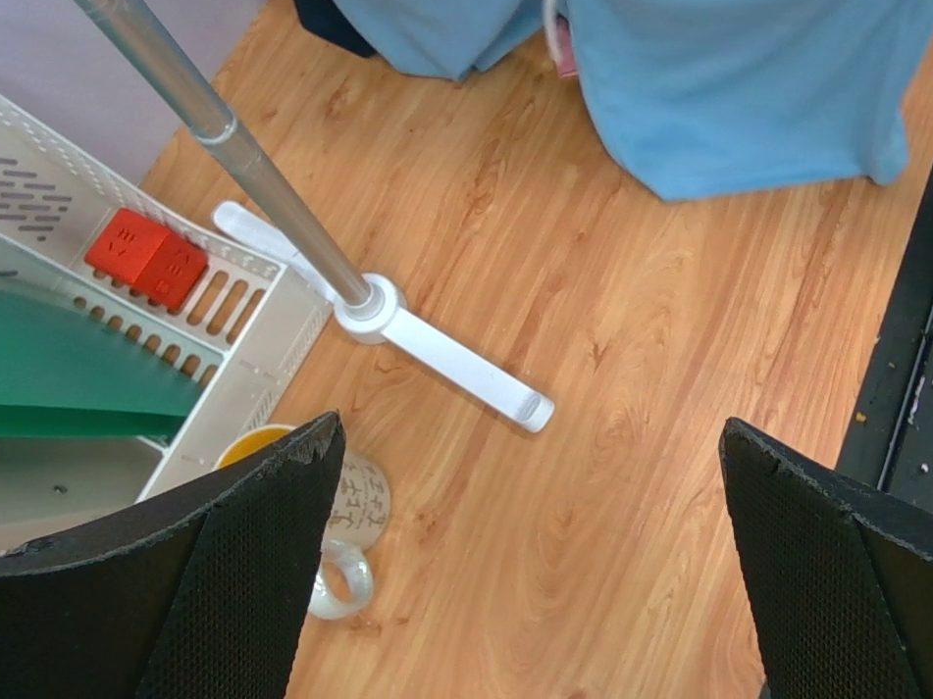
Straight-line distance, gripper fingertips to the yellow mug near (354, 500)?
318 mm
